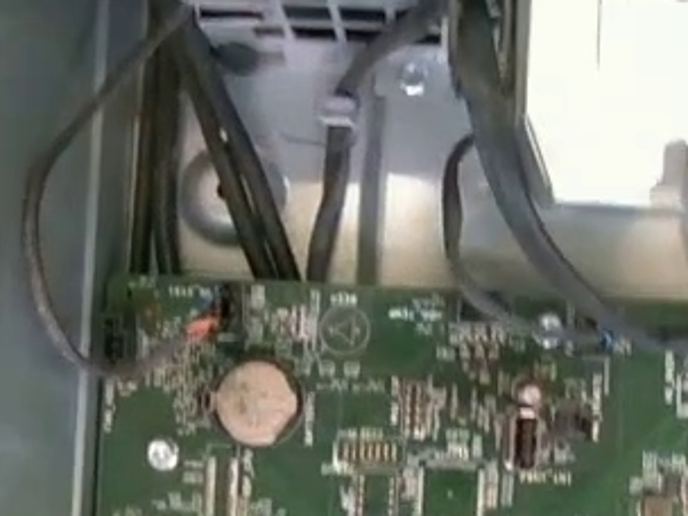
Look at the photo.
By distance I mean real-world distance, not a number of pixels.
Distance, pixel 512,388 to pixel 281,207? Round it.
3 inches
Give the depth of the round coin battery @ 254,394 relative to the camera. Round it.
9 inches
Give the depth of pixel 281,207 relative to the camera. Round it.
10 inches
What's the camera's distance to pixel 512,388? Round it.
9 inches
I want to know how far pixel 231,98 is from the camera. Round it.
10 inches
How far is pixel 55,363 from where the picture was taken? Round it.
8 inches
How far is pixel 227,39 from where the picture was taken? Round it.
9 inches
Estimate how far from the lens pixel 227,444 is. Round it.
9 inches
